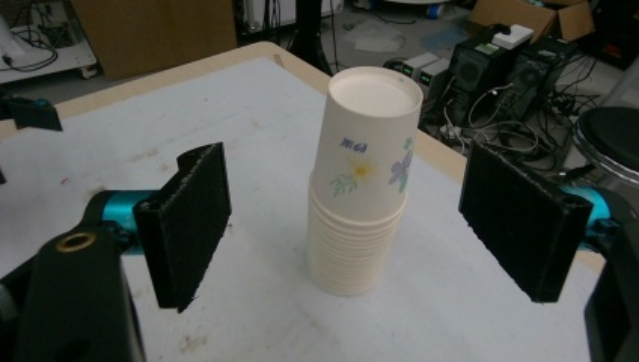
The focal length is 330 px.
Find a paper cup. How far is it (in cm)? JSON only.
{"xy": [374, 100], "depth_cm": 18.3}
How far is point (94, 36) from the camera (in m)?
1.534
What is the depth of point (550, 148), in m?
1.455
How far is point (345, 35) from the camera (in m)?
2.235
